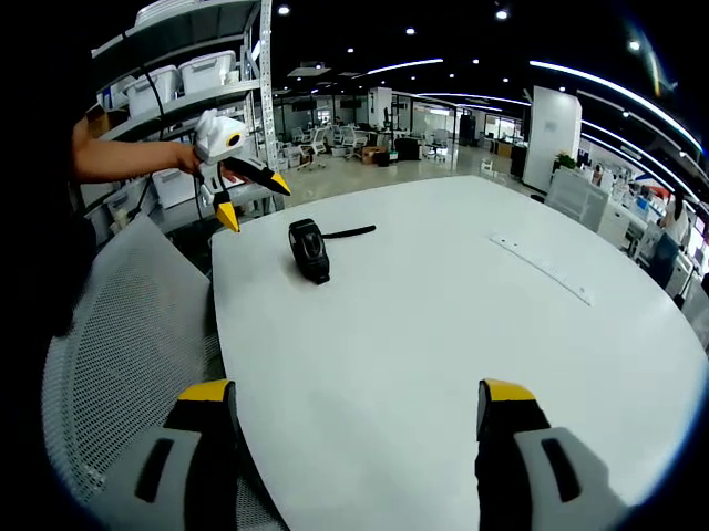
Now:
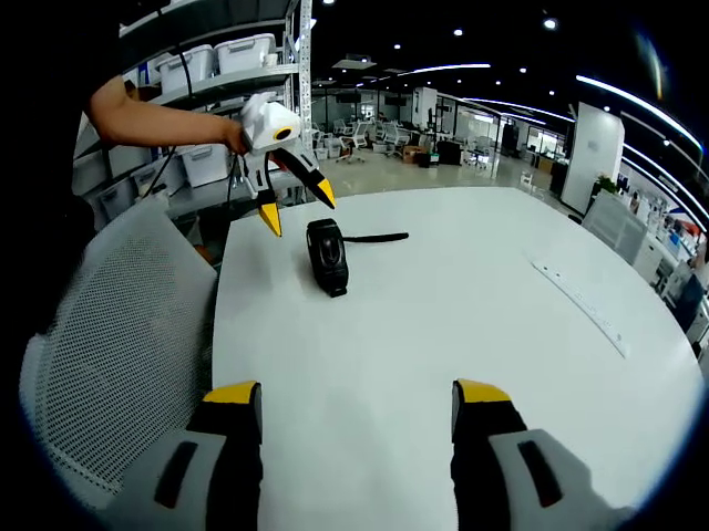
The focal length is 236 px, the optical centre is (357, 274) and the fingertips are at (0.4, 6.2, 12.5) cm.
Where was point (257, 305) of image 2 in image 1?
[252, 303]
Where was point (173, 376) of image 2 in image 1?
[186, 376]
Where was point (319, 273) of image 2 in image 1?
[303, 265]
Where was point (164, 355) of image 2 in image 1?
[176, 357]
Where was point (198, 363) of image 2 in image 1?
[208, 362]
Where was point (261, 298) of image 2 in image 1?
[255, 295]
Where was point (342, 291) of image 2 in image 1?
[325, 278]
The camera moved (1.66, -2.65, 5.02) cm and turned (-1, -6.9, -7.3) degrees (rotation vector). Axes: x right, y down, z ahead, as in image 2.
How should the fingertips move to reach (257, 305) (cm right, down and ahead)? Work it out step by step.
In image 1: (252, 303)
Lens distortion: small
With the camera's turn undone = (252, 303) rotated by (1, 6.9, 7.3) degrees = (282, 286)
Disparity in x = 282 − 257 = 25 px
Pixels from centre = 282 − 357 = -75 px
Depth = (focal length × move right − pixels from centre × move ahead) / disparity = (236 × 1.66 − (-75) × 5.02) / 25 = (391.76 − (-376.5)) / 25 = 768.26 / 25 = 30.7 cm
Right of the camera ≈ -14.0 cm
Down from the camera ≈ 4.4 cm
Offset = (right, down, depth) − fingertips = (-14.0, 4.4, 30.7) − (0.4, 6.2, 12.5) = (-14.4, -1.8, 18.2) cm
Between the fingers? no
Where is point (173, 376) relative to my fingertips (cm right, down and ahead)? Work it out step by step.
In image 1: (186, 376)
Lens distortion: too large to triangulate
Estimated depth ≈ 19.1 cm
Right of the camera ≈ -21.4 cm
Down from the camera ≈ 11.9 cm
Offset = (right, down, depth) − fingertips = (-21.4, 11.9, 19.1) − (0.4, 6.2, 12.5) = (-21.8, 5.7, 6.6) cm
Between the fingers? no
